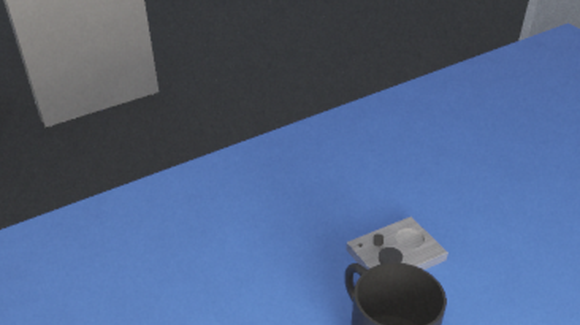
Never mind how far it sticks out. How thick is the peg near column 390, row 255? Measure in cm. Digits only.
2.9
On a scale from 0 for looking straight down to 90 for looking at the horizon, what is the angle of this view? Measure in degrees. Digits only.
53
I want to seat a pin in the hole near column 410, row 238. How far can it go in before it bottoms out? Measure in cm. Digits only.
0.6
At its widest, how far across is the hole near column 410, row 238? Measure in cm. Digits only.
3.6
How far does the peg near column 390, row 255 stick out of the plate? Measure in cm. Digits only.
0.6
